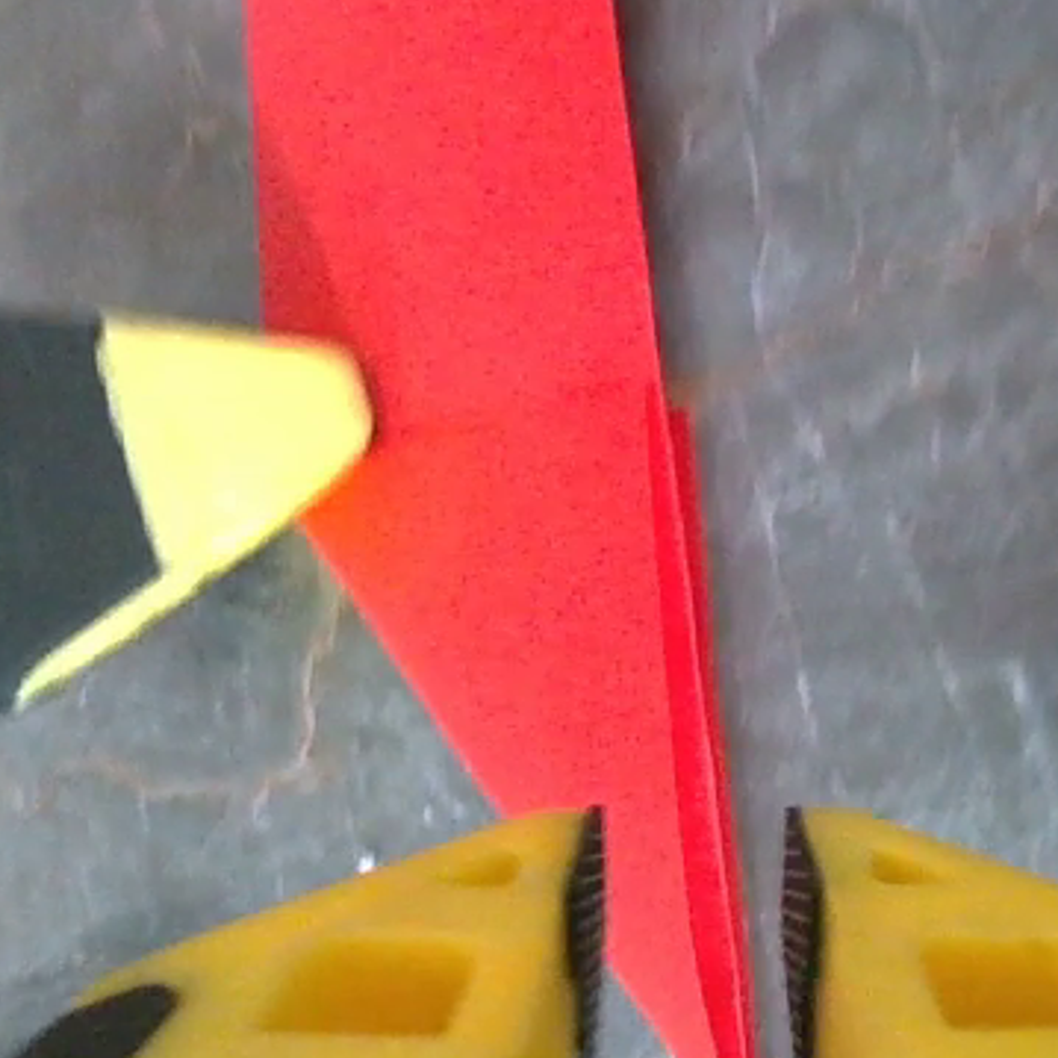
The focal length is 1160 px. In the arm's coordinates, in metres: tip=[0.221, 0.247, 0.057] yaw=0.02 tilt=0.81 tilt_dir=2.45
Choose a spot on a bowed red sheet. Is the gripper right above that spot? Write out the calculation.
Bowed red sheet: pixel (452, 228)
Where the gripper would land: (949, 760)
Offset right in the picture ≈ -0.074 m
Offset up in the picture ≈ 0.068 m
Picture right, in the arm's axes = (cos(yaw), sin(yaw)) = (cos(0.02), sin(0.02)) = (1.000, 0.020)
Picture up, in the arm's axes = (-sin(yaw), cos(yaw)) = (-0.020, 1.000)
Move = offset right * picture right + offset up * picture up = -0.074 * (1.000, 0.020) + 0.068 * (-0.020, 1.000) = (-0.075, 0.067) m
New position = tip + move = (0.221, 0.247) + (-0.075, 0.067) = (0.146, 0.314) m
Length of the move = sqrt((-0.075)^2 + 0.067^2) = 0.101 m
Lined up (within 0.02 m)? 0.101 >= 0.02, so no
